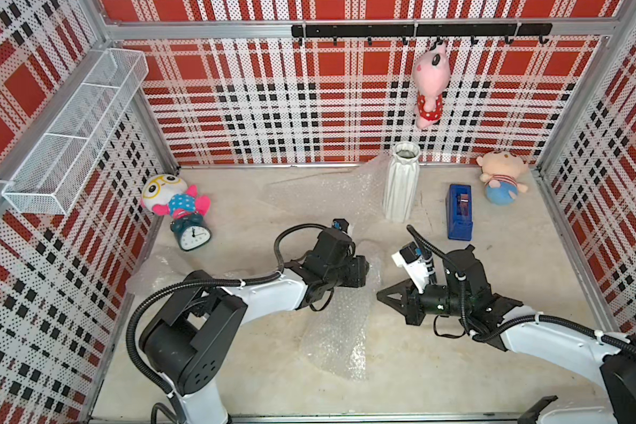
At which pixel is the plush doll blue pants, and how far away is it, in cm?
(502, 173), 114.5 cm
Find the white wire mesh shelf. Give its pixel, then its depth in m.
(62, 159), 0.729 m
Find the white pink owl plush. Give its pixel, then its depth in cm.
(165, 195), 107.9 cm
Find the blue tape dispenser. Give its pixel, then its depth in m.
(460, 225), 1.022 m
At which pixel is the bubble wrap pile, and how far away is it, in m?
(355, 196), 1.101 m
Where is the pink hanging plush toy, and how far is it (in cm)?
(430, 88), 93.9 cm
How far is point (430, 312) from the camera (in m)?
0.779
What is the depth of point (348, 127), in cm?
118.9
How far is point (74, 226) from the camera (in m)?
0.831
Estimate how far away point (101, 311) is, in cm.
92.2
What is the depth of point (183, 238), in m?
1.005
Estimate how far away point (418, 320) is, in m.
0.736
